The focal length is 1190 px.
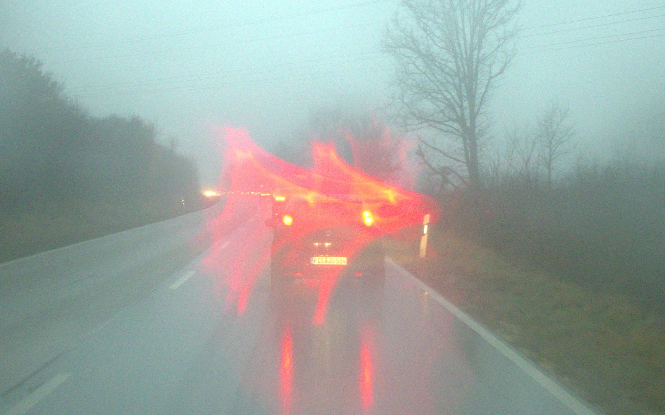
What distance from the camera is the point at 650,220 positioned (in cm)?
2065

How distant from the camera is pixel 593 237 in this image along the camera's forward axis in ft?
86.7

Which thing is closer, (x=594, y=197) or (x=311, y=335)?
(x=311, y=335)

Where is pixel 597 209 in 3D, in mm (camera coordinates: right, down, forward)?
(5864, 130, 25989)

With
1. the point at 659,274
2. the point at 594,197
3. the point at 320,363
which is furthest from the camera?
the point at 594,197

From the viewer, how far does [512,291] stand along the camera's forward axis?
16.9 metres

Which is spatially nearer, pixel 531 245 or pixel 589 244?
pixel 589 244

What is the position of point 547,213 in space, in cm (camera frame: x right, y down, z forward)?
(532, 26, 2909)

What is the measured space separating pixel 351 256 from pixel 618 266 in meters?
9.43

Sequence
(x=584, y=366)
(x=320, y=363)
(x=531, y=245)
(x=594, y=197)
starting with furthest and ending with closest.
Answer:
(x=531, y=245), (x=594, y=197), (x=320, y=363), (x=584, y=366)

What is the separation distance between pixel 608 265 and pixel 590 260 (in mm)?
1759

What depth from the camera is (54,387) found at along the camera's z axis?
924 cm

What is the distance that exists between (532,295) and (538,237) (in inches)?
489

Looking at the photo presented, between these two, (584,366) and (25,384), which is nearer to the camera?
(25,384)

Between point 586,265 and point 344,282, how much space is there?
9959 mm

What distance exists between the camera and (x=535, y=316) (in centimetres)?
1386

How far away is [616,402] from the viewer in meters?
8.64

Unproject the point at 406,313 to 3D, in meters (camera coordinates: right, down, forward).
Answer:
(1.03, 1.50, 16.15)

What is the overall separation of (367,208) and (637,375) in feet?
24.1

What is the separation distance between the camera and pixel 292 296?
1614 centimetres

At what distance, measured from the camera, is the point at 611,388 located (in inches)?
364

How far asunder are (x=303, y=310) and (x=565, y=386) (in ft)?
22.9

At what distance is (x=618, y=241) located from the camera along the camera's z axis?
2446cm
